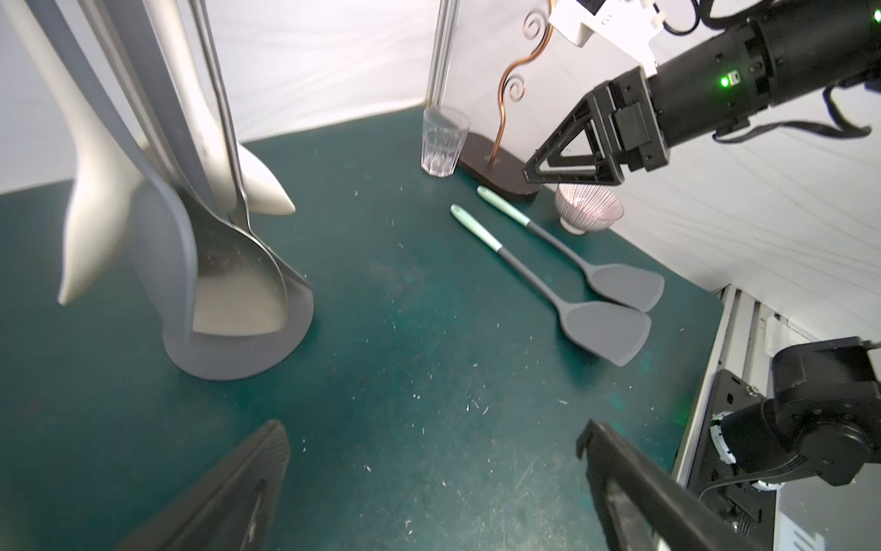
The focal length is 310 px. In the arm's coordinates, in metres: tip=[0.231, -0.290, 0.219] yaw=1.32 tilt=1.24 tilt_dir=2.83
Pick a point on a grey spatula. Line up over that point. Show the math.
Grey spatula: at (607, 328)
Going straight down, the gripper lands at: (386, 527)
Error right in the picture ≈ 0.245 m
Error up in the picture ≈ 0.179 m
Picture right, in the arm's axes = (cos(yaw), sin(yaw)) = (cos(1.32), sin(1.32)) = (0.248, 0.969)
Picture up, in the arm's axes = (-sin(yaw), cos(yaw)) = (-0.969, 0.248)
Move = error right × picture right + error up × picture up = 0.245 × (0.248, 0.969) + 0.179 × (-0.969, 0.248) = (-0.113, 0.282) m
Target = tip + move = (0.231, -0.290) + (-0.113, 0.282) = (0.118, -0.008) m
Length of the move = √((-0.113)² + 0.282²) = 0.304 m
Lined up already (within 0.02 m)? 0.304 ≥ 0.02, so no
